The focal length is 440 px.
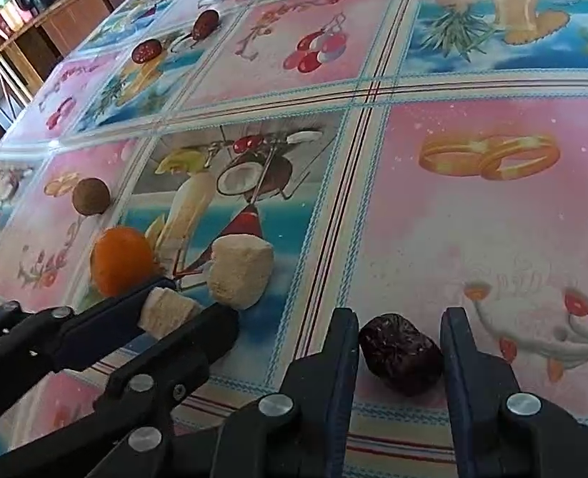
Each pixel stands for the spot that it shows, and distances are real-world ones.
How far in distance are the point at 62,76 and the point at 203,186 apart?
14.62 inches

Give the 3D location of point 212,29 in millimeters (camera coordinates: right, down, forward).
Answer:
(-75, -169, 333)

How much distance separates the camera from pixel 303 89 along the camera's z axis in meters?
0.224

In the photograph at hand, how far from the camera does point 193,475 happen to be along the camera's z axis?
0.240ft

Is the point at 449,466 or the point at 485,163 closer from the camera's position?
the point at 449,466

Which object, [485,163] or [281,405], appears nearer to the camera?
[281,405]

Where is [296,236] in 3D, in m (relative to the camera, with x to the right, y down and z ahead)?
(0.001, -0.001, 0.170)

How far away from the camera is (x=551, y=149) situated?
14.1 cm

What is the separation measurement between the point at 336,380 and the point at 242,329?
7.1cm

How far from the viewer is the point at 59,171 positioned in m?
0.310

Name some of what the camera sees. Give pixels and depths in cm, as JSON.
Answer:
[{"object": "dark red date", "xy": [401, 354], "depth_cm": 11.3}]

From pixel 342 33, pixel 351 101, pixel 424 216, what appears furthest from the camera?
pixel 342 33

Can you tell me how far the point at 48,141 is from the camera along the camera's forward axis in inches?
14.24

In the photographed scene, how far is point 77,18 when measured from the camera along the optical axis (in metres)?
1.322

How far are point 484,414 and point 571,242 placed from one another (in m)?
0.076

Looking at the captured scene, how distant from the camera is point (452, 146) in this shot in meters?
0.161

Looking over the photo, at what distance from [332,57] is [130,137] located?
0.145 metres

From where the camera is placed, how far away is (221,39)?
314 mm
